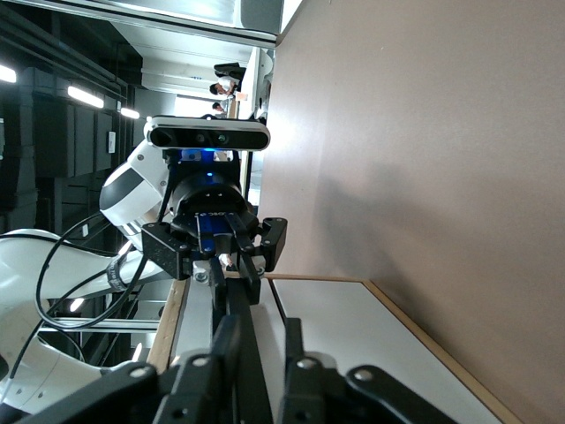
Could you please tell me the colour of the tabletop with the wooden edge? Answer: White
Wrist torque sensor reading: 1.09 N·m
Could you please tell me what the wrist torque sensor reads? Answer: The wrist torque sensor reads 1.09 N·m.
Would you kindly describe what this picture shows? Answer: The picture, turned on its side, shows a white robot arm with a black gripper and a camera mounted on it beside a white table with a wooden edge, with a plain wall, ceiling lights and people in the background.
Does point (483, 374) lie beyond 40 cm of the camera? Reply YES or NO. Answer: NO
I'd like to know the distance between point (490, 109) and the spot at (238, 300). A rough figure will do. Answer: 21 cm
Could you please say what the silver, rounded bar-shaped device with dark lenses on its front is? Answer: A camera
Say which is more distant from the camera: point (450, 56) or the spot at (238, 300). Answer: point (450, 56)
